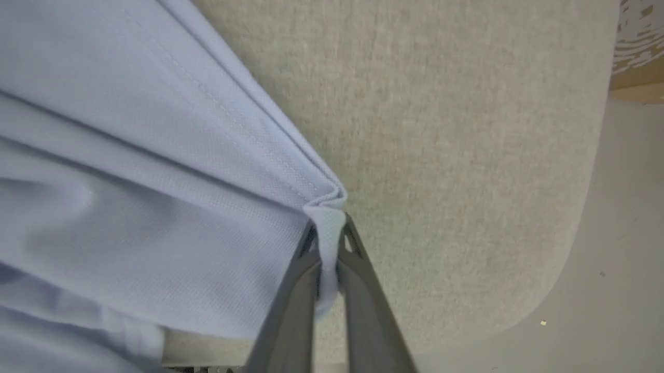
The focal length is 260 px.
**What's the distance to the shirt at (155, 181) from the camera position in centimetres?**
approx. 9.6 cm

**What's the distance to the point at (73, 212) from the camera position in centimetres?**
approx. 9.1 cm

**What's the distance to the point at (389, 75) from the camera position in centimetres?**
approx. 11.0 cm

